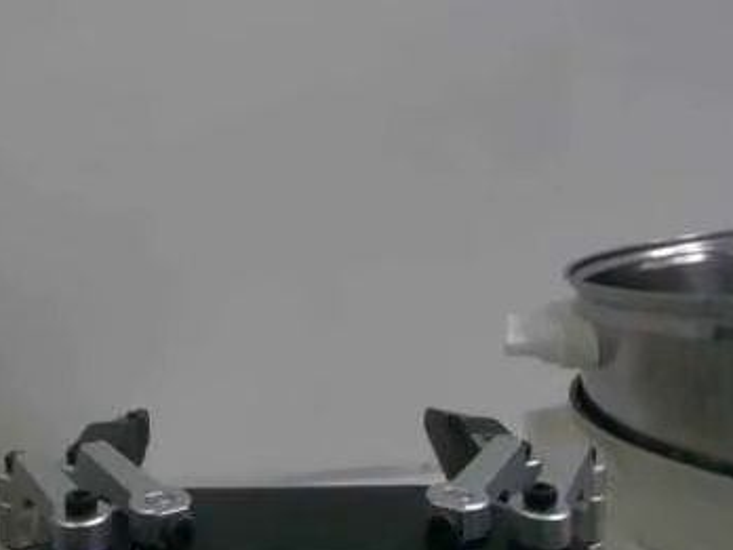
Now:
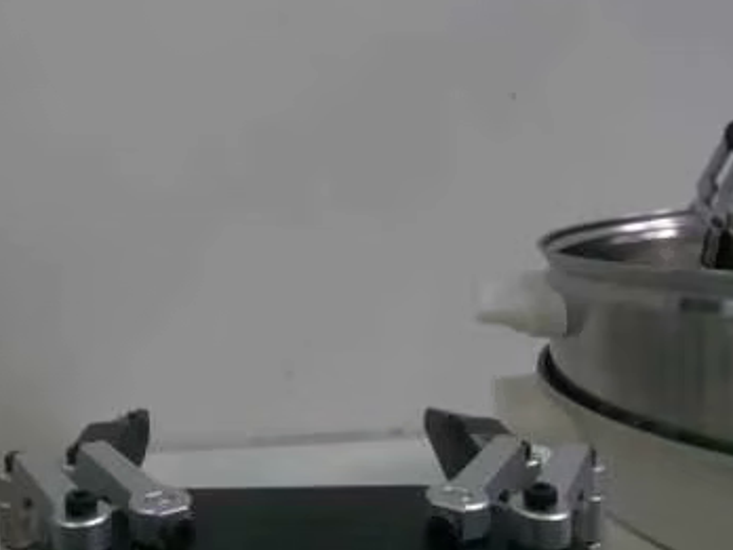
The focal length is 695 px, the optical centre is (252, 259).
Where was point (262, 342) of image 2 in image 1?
[286, 377]
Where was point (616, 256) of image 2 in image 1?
[642, 284]
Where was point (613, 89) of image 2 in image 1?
[632, 114]
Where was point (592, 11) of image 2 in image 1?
[606, 37]
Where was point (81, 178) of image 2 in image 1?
[102, 218]
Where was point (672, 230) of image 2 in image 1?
[702, 255]
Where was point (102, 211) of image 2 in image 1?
[123, 251]
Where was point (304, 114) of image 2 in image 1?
[321, 149]
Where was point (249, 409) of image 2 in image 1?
[275, 446]
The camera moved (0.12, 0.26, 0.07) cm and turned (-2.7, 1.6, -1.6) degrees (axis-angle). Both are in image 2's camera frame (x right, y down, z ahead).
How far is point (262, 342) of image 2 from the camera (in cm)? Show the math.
In image 1: (286, 377)
Lens distortion: small
Without the rotation = (286, 377) rotated by (2.7, -1.6, 1.6) degrees = (264, 344)
Shift in x = 264 − 262 = 2 px, too small to triangulate
Depth ≈ 71.8 cm
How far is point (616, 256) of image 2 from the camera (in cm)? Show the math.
In image 1: (642, 284)
Lens distortion: small
Without the rotation = (642, 284) rotated by (2.7, -1.6, 1.6) degrees = (616, 262)
Shift in y = 262 − 256 = 6 px, too small to triangulate
Depth ≈ 44.4 cm
